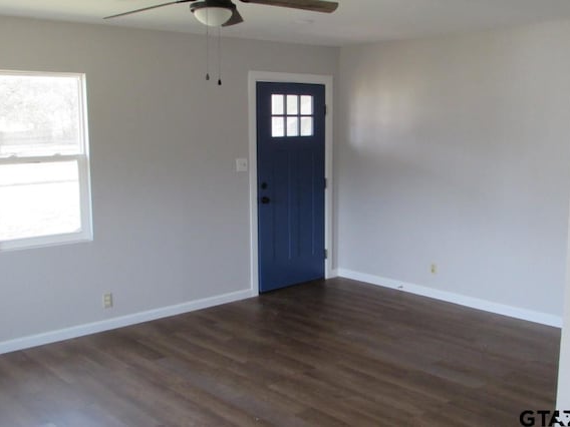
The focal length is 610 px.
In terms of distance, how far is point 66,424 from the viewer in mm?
3443

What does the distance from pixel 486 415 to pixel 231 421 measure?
144 cm

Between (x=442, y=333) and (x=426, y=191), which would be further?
(x=426, y=191)

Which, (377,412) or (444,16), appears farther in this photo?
(444,16)

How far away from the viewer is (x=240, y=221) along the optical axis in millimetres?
5822

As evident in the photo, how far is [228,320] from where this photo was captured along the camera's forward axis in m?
5.26

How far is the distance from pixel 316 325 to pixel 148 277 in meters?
1.48

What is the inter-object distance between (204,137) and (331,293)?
196cm

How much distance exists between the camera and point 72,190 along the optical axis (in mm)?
4810

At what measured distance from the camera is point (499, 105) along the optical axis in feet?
16.9

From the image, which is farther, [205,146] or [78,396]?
[205,146]

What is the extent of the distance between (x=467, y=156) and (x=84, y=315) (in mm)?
3503

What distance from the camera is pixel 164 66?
5.13 m

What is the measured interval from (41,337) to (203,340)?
1.22 metres

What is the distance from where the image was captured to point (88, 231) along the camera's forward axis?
489cm

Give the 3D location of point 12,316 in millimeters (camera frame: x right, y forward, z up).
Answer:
(-1999, 4518, -755)

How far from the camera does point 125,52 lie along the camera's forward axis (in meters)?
4.90

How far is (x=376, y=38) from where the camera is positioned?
18.6 feet

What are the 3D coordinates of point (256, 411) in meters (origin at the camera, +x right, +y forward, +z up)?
(-0.17, 3.57, -1.15)

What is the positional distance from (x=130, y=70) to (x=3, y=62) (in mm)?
970

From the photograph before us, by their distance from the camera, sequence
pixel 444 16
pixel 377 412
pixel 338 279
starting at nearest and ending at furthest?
1. pixel 377 412
2. pixel 444 16
3. pixel 338 279

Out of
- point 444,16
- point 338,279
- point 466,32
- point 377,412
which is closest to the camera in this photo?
point 377,412

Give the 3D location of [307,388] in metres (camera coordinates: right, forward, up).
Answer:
(0.14, 3.88, -1.10)
